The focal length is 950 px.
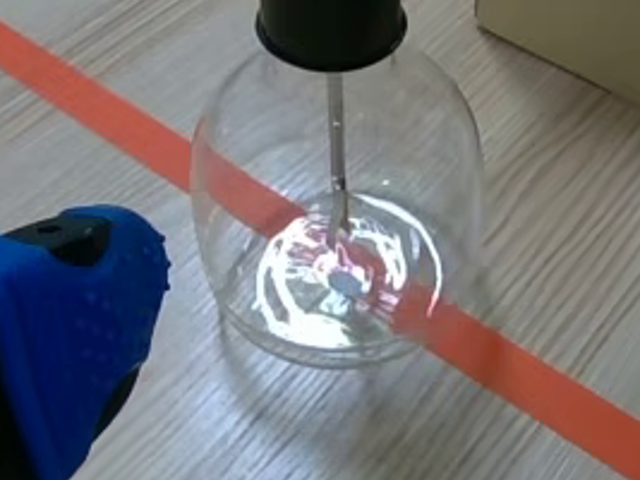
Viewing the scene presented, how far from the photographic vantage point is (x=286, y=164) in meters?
0.27

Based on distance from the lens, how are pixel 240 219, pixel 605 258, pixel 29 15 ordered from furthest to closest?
1. pixel 29 15
2. pixel 605 258
3. pixel 240 219

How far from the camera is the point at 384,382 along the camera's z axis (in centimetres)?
31.8

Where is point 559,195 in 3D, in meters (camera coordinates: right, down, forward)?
(0.094, -0.017, 0.362)

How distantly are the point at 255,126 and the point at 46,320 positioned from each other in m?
0.18

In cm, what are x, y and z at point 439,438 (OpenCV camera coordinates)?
(3.9, 6.4, 30.4)

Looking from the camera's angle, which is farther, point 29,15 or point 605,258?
point 29,15

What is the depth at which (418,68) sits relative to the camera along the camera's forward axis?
10.68 inches

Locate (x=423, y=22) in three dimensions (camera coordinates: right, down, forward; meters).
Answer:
(0.047, -0.099, 0.427)

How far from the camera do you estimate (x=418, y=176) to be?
272 millimetres

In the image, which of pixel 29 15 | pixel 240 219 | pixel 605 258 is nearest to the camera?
pixel 240 219

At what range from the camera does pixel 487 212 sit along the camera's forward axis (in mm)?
359

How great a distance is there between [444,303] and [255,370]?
0.07m

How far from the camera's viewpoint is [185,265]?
353 mm

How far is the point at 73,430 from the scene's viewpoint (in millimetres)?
103

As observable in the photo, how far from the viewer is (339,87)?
0.831ft

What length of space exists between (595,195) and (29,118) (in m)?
0.23

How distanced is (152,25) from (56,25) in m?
0.04

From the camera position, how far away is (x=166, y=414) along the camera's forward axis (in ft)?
1.04

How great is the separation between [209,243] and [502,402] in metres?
0.11

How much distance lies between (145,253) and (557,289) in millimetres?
249
